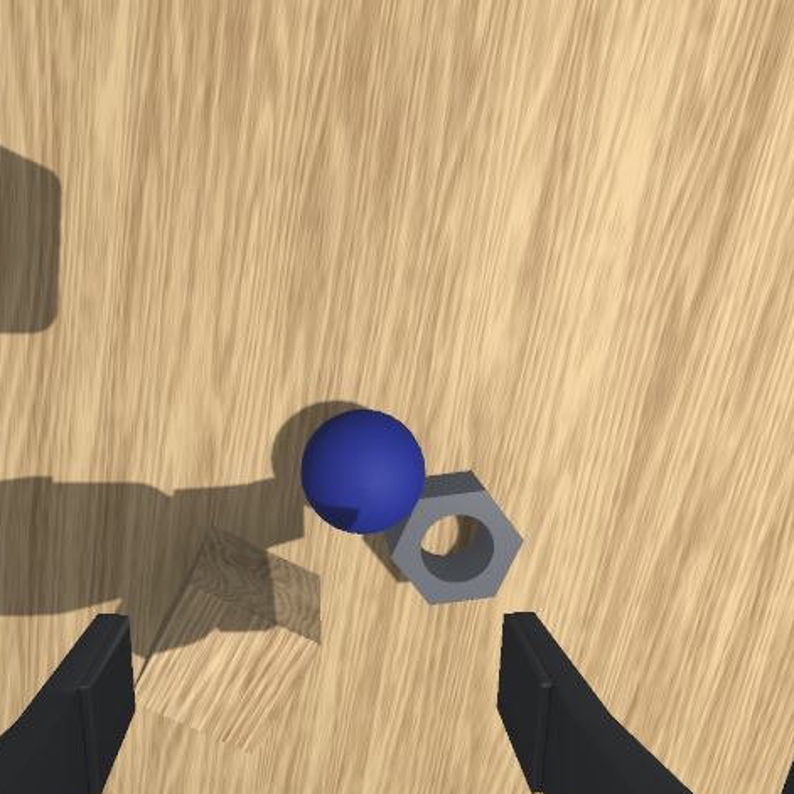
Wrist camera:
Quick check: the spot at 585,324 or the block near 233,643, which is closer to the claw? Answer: block near 233,643
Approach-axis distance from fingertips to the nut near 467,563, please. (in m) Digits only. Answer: 0.095
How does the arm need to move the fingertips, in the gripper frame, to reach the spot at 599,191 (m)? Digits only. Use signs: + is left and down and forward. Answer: (-0.092, -0.097, 0.105)
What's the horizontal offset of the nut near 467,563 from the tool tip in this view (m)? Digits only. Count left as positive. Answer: -0.052
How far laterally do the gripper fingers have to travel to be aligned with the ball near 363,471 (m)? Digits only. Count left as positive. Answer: -0.013
